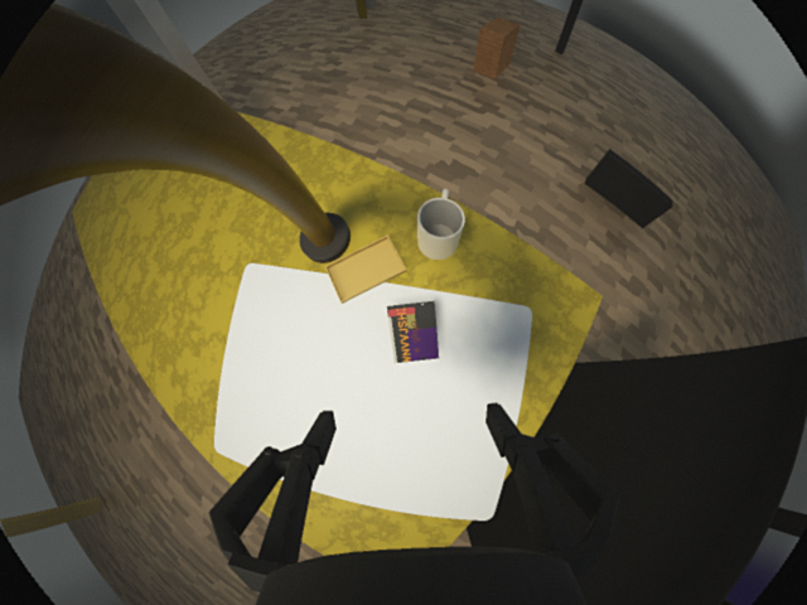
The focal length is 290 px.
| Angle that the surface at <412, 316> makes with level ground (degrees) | 27 deg |
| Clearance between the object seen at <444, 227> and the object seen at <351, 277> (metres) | 0.037 metres |
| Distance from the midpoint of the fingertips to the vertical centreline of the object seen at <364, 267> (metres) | 0.198 metres |
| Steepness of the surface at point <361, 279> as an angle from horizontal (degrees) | 0 deg |
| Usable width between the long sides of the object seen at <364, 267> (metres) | 0.065 metres |
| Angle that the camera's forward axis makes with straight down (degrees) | 12 deg |
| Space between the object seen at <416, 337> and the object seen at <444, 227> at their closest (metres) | 0.078 metres |
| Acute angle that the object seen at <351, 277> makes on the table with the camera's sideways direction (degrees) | 27 deg |
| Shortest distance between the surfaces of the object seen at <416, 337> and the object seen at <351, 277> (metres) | 0.046 metres |
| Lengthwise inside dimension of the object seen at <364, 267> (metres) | 0.113 metres |
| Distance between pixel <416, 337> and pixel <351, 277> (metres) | 0.146 metres |
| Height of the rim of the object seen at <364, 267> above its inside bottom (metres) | 0.010 metres |
